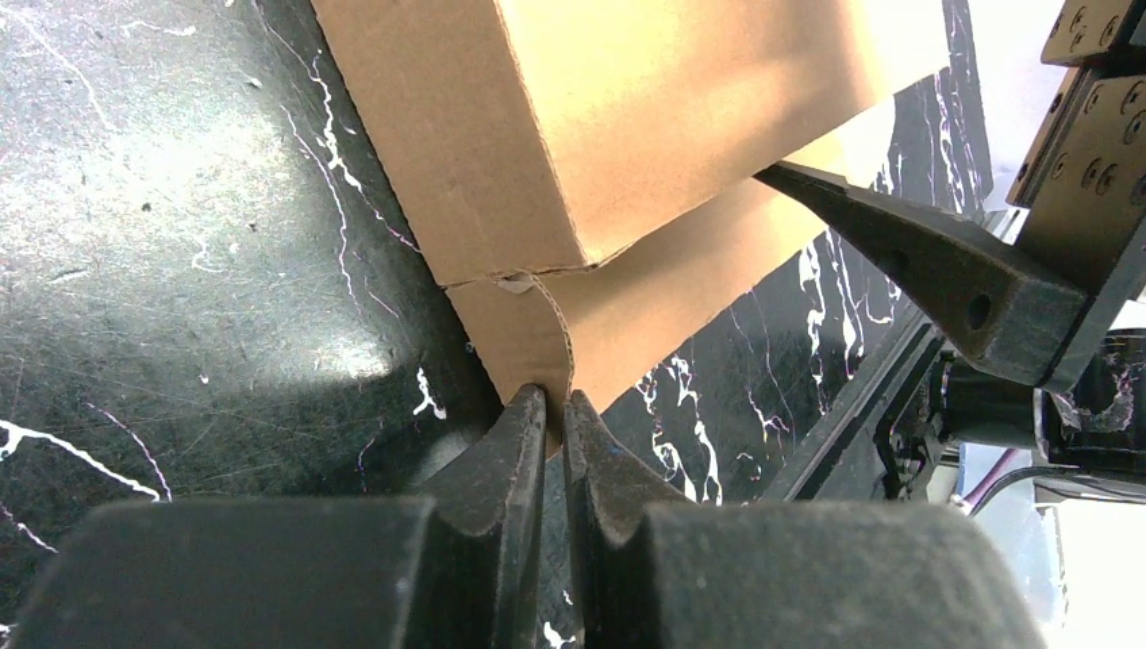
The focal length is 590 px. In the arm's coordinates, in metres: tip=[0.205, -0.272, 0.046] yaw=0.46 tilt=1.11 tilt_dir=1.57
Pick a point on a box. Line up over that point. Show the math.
Box: at (566, 118)
Going straight down, the gripper lands at: (482, 394)
Offset right in the picture ≈ -0.024 m, ignoring height (the point only appears right of the landing spot because of the viewpoint)
Offset up in the picture ≈ 0.057 m
Picture right, in the arm's axes = (cos(yaw), sin(yaw)) = (cos(0.46), sin(0.46)) = (0.896, 0.444)
Picture up, in the arm's axes = (-sin(yaw), cos(yaw)) = (-0.444, 0.896)
Move = offset right * picture right + offset up * picture up = -0.024 * (0.896, 0.444) + 0.057 * (-0.444, 0.896) = (-0.047, 0.040) m
Goal = tip + move = (0.205, -0.272) + (-0.047, 0.040) = (0.158, -0.232) m
Length of the move = sqrt((-0.047)^2 + 0.040^2) = 0.062 m
Lined up already (within 0.02 m)? 0.062 >= 0.02, so no
